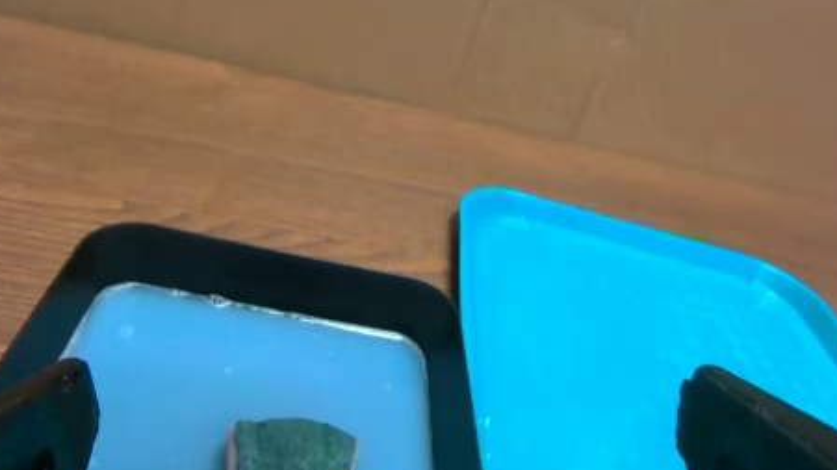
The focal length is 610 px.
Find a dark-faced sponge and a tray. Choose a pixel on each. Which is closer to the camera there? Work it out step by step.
Dark-faced sponge: at (290, 456), depth: about 23.3 cm
Tray: at (607, 305), depth: about 41.5 cm
Comparison: 23.3 < 41.5
Answer: dark-faced sponge
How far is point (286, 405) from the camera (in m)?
0.276
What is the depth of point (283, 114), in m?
0.536
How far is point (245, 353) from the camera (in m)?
0.295
